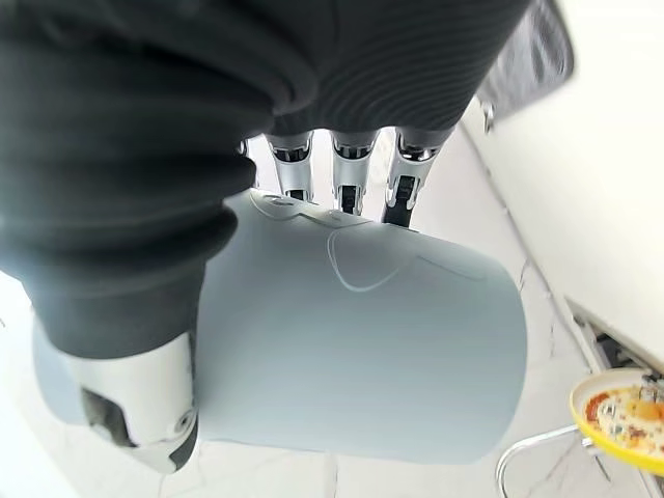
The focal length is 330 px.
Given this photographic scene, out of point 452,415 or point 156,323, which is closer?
point 156,323

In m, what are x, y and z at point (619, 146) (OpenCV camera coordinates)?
(0.256, -0.101, 0.277)

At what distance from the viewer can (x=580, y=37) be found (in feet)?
0.84

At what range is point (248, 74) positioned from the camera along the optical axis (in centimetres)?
5.1

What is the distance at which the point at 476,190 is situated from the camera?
0.76 meters

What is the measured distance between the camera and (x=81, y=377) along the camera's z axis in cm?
6.4

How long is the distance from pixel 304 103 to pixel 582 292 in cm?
64.1

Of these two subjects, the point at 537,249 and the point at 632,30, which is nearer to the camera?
the point at 632,30

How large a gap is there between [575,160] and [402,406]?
0.39 m

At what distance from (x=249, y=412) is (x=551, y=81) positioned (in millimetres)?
407

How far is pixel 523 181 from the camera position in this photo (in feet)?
1.80

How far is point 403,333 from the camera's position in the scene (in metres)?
0.10

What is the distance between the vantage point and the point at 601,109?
0.908 feet

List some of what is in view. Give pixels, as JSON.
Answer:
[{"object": "mug", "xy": [363, 343]}]

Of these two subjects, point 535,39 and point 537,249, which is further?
point 537,249

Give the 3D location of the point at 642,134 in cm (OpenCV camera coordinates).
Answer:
(24.4, -9.8, 24.4)

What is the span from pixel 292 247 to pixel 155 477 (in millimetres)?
914

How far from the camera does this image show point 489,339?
107 millimetres
